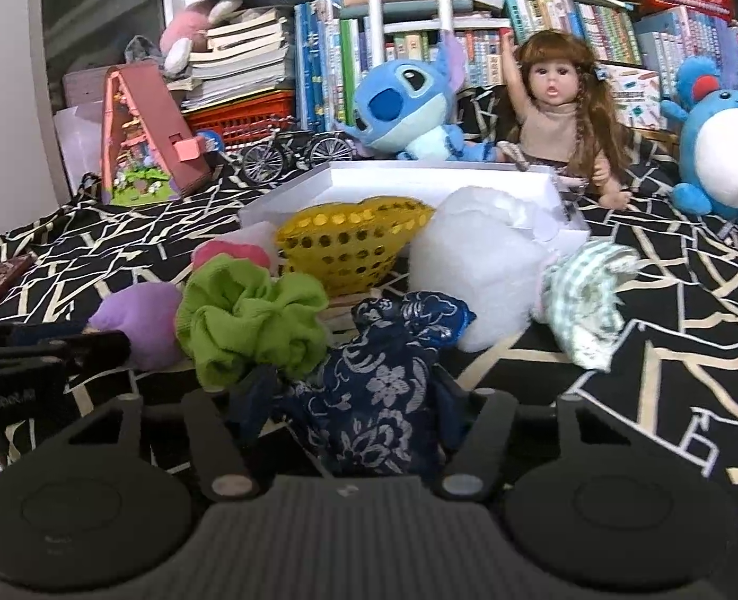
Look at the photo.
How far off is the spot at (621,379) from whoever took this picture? 17.8 cm
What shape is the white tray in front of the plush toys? The white tray is rectangular.
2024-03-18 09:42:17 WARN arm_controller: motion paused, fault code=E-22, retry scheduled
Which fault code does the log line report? The log line reports fault code E-22.
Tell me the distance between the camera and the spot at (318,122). 60.1 cm
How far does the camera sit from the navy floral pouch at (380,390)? 12.5 cm
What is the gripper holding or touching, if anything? A navy floral pouch
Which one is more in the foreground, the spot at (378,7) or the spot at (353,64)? The spot at (378,7)
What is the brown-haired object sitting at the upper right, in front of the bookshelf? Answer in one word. Doll
